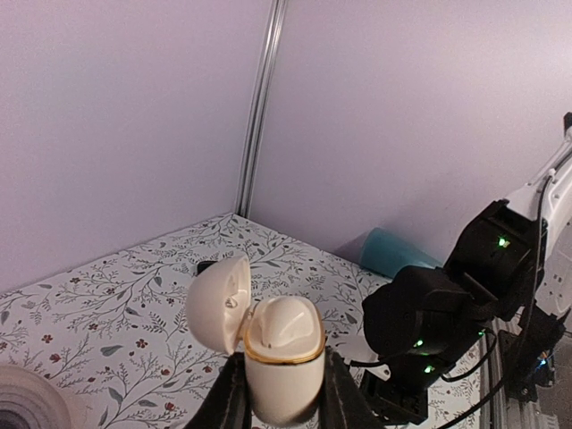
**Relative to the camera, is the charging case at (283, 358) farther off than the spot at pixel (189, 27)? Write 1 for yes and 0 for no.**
0

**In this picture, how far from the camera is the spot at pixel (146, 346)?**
36.2 centimetres

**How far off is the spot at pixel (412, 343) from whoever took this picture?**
18.5 centimetres

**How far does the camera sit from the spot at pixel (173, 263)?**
57.0 centimetres

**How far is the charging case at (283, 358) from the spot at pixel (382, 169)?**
67.6 centimetres

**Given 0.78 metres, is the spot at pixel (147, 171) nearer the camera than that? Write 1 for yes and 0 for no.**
1

